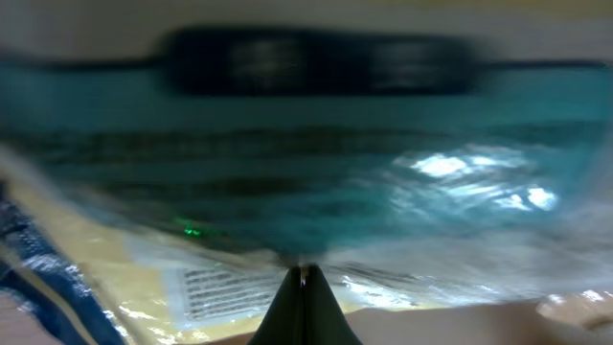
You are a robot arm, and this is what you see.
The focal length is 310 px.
the blurred packet @ (220, 287) camera distance = 10.9 centimetres
lens-to-spot at (307, 212) distance = 10.2 centimetres
lens-to-spot at (441, 139) distance = 10.2 centimetres
